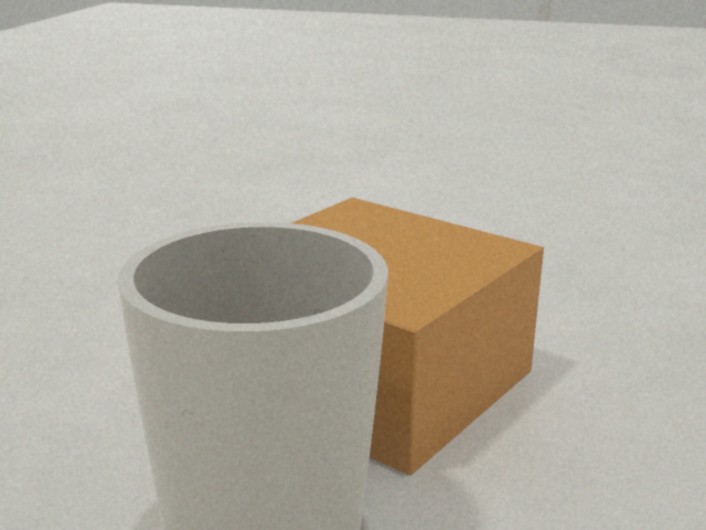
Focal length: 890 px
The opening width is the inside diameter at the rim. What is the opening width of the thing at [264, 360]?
About 4.9 centimeters.
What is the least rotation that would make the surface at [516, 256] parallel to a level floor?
About 1°.
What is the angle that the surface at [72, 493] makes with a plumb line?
About 90°.
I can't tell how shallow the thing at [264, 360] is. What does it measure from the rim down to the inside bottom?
About 6.5 centimeters.
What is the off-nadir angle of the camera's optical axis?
About 67°.
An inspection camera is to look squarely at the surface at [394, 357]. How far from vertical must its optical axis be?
About 90°.
